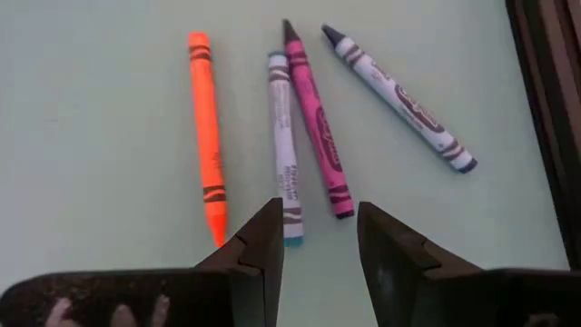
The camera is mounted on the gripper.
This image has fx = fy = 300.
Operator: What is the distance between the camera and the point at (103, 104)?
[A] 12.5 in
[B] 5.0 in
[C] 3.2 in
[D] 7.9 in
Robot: B
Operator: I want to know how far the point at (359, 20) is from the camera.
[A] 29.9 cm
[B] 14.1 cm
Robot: B
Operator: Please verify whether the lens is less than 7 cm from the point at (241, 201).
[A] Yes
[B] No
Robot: B
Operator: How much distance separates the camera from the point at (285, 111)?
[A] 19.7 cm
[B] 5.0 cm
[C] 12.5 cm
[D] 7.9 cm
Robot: C
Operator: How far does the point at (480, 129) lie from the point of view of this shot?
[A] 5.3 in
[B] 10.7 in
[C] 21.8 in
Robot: A
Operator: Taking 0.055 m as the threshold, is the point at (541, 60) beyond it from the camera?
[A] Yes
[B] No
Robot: A
